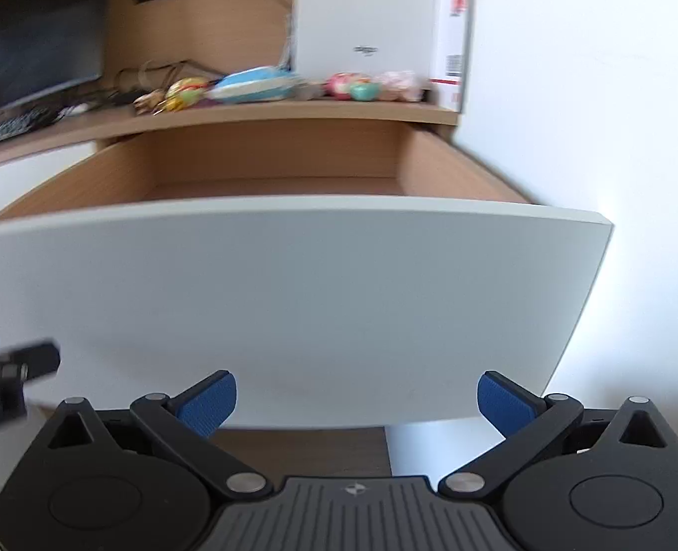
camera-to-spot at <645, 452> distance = 2 inches
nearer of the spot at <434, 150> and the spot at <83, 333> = The spot at <83, 333>
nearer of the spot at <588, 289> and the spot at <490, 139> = The spot at <588, 289>
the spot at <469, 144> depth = 15 inches
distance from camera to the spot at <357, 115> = 16 inches
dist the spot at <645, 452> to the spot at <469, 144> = 16 inches
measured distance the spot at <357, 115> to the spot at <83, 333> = 14 inches
